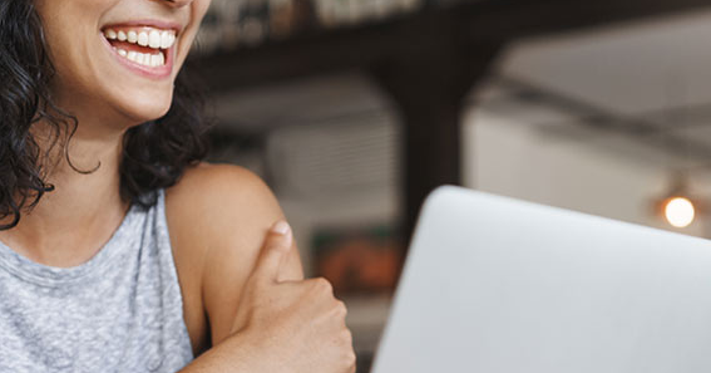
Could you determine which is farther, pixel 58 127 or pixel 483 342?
pixel 58 127

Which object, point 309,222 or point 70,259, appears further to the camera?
point 309,222

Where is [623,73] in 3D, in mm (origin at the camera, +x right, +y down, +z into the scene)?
(1437, -602, 6636)

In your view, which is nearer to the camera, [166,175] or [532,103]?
[166,175]

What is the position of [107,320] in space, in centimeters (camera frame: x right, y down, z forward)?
(-23, 12, 113)

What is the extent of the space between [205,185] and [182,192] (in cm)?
2

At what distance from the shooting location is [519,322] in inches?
20.4

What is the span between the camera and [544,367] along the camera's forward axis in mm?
533

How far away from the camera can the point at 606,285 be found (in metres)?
0.55

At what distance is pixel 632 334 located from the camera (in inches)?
22.4

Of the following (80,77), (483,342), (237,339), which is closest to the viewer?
(483,342)

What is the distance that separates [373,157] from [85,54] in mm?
6747

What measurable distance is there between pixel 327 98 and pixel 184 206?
6.12m

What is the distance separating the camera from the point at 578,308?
0.54 meters

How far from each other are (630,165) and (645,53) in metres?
2.74

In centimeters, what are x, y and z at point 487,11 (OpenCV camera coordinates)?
(64, -84, 604)

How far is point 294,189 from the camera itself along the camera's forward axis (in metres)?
8.11

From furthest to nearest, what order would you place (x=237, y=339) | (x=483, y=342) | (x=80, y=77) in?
(x=80, y=77) > (x=237, y=339) > (x=483, y=342)

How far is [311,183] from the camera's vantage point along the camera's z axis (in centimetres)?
803

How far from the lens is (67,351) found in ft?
3.60

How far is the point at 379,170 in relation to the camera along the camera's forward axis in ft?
25.4

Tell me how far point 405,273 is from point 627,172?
343 inches

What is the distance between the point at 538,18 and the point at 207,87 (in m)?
4.64
